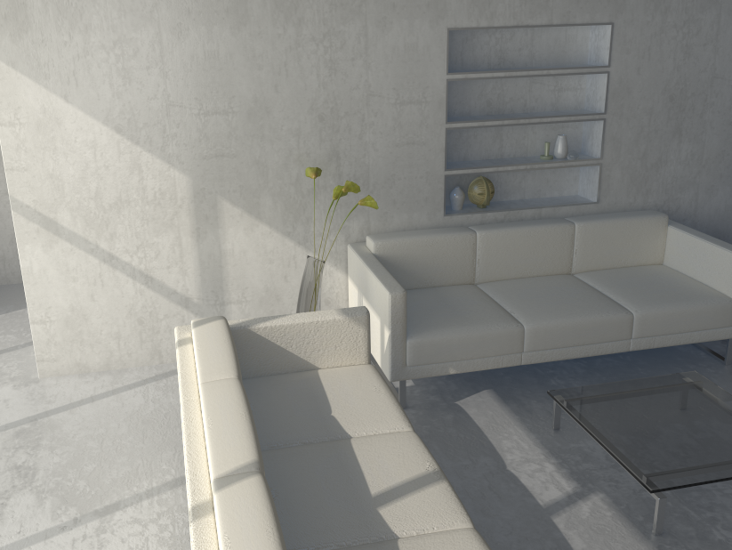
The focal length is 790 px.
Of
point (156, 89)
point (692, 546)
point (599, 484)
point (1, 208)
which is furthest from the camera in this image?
point (1, 208)

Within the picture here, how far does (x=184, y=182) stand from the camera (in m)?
3.92

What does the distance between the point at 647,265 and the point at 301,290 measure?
2012 mm

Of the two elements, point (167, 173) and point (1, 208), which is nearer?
point (167, 173)

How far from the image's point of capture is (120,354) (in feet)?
13.5

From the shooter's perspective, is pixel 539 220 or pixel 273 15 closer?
pixel 273 15

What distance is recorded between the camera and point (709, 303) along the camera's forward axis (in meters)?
3.94

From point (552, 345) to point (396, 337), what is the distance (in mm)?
778

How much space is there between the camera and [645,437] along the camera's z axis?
3.09m

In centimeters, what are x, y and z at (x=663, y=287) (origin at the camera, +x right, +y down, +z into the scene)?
(153, 6, 412)

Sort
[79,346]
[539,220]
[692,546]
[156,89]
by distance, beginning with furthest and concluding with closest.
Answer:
[539,220], [79,346], [156,89], [692,546]

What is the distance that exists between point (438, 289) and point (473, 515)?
1.45 meters

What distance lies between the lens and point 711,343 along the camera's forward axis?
14.4ft

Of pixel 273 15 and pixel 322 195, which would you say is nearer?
pixel 273 15

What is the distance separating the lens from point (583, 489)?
309 cm

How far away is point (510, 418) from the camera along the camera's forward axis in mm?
3614

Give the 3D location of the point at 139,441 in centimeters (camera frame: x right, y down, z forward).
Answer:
(-100, 74, 345)

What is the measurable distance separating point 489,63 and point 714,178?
5.03ft

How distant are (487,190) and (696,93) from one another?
1.30 metres

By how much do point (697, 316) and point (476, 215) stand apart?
1.24 meters

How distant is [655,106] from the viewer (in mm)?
4460

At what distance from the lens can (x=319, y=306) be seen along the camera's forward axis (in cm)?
381

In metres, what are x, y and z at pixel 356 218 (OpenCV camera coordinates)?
(-0.05, -0.30, 4.22)
